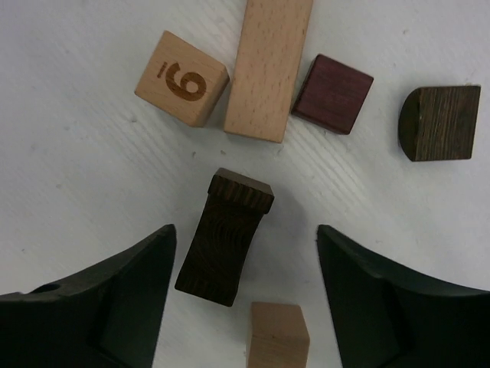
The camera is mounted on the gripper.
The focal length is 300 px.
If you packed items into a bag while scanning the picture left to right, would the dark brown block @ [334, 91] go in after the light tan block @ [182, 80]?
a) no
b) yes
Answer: b)
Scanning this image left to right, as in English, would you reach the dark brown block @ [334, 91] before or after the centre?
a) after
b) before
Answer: a)
